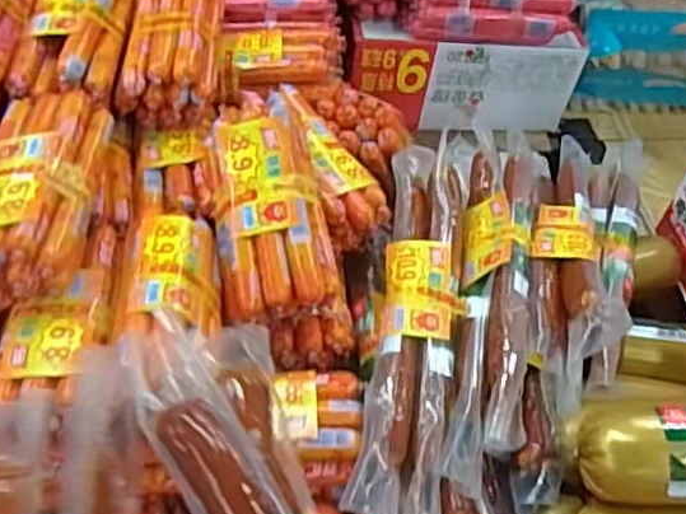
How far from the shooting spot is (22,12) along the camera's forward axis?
0.61 metres

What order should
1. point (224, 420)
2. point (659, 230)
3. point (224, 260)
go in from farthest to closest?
1. point (659, 230)
2. point (224, 260)
3. point (224, 420)

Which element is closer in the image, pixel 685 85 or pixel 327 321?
pixel 327 321

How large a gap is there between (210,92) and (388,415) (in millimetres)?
293

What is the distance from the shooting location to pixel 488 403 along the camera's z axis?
1.733 feet

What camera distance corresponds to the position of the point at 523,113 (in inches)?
34.02

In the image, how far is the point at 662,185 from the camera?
87.6cm

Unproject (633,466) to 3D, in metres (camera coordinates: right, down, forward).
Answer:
(0.188, 0.135, 0.495)

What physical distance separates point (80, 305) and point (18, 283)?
4.2 centimetres

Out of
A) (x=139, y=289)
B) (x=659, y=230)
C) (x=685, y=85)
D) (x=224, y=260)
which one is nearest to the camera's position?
(x=139, y=289)

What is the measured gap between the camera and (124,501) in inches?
14.58

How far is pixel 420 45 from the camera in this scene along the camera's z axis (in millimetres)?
779

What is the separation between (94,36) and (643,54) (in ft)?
2.01

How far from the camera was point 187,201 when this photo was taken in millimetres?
594

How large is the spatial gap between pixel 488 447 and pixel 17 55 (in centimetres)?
45.4

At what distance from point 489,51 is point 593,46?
12.6cm

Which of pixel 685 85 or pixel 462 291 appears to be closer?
pixel 462 291

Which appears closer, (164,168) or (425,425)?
(425,425)

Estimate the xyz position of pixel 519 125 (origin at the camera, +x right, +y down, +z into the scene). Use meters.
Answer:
(0.204, -0.152, 0.874)

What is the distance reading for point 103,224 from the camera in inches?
22.00

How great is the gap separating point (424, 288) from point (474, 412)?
0.10m

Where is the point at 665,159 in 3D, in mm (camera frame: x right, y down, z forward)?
(386, -117, 910)

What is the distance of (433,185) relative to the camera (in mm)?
639
